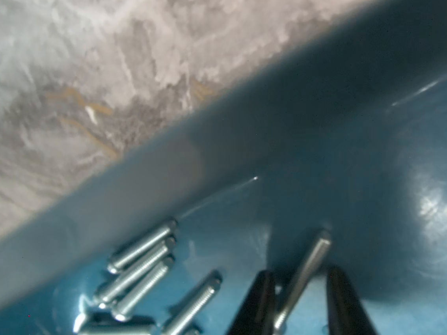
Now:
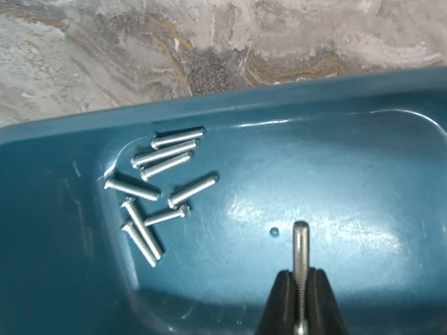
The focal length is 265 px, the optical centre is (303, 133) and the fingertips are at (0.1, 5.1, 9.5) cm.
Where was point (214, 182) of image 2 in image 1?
[214, 289]
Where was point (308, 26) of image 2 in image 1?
out of view
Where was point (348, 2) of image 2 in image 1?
out of view
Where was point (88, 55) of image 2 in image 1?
[0, 176]
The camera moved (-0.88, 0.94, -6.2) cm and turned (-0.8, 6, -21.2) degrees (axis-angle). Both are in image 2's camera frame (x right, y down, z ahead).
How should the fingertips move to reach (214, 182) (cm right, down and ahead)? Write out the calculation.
Same point in image 1: (214, 289)
Lens distortion: small
Corrected for the turn = (214, 289) rotated by (0.8, -6, 21.2) degrees = (130, 243)
Parallax in x = 130 − 214 = -84 px
Pixels from centre = 130 − 303 = -173 px
Depth = (focal length × move right − pixels from centre × move ahead) / parallax = (265 × (-0.88) − (-173) × (-6.2)) / (-84) = (-233.2 − 1072.6) / (-84) = -1305.8 / (-84) = 15.5 cm
Right of the camera ≈ -5.2 cm
Down from the camera ≈ 2.7 cm
From the fingertips = (right, down, depth) − fingertips = (-5.2, 2.7, 15.5) − (0.1, 5.1, 9.5) = (-5.3, -2.4, 6.0) cm
Would closing now pinch that exact spot? no
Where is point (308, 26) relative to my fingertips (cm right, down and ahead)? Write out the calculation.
Same point in image 1: out of view, so can't triangulate
Depth by eye ≈ 14.1 cm
Right of the camera ≈ 0.2 cm
Down from the camera ≈ -5.3 cm
From the fingertips = (right, down, depth) − fingertips = (0.2, -5.3, 14.1) − (0.1, 5.1, 9.5) = (0.1, -10.4, 4.6) cm
Would closing now pinch that exact spot? no
